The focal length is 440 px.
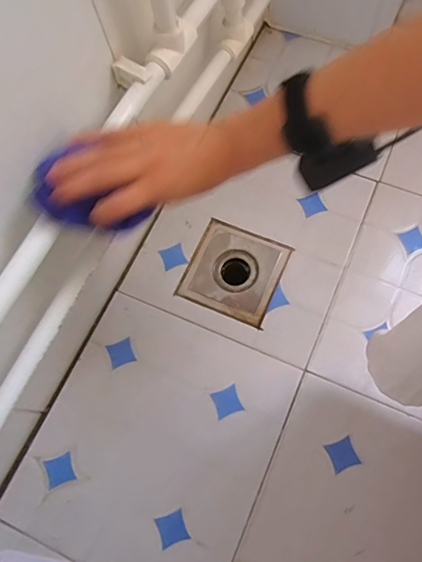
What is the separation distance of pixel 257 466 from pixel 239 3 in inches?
21.52

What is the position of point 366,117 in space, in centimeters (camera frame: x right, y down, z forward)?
(11.3, -11.8, 31.2)

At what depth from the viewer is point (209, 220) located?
63.8 centimetres

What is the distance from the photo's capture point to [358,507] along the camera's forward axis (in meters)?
0.497

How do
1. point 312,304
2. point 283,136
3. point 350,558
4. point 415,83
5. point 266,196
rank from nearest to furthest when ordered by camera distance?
point 415,83 < point 283,136 < point 350,558 < point 312,304 < point 266,196

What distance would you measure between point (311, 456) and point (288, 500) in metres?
0.055

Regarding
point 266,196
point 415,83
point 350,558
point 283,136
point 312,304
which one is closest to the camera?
point 415,83

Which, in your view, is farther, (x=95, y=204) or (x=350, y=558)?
(x=350, y=558)

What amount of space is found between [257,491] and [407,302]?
0.301m

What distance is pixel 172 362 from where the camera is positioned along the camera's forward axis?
1.893 ft

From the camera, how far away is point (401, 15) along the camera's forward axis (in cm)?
73.7

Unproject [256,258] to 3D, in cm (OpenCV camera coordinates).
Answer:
(6.4, -3.1, 61.2)

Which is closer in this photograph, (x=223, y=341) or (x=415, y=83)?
(x=415, y=83)

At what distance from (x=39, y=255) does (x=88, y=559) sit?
356 mm

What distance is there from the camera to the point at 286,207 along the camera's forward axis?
0.628 metres

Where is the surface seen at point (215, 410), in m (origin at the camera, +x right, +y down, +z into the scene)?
(0.006, 0.161, 0.551)

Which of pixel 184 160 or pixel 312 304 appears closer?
pixel 184 160

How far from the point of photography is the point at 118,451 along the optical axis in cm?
54.2

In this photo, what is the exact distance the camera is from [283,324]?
1.888ft

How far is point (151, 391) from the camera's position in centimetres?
57.0

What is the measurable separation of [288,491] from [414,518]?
5.58 inches

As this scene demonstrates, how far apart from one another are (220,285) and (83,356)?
0.202m

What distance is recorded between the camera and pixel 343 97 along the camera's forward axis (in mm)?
311
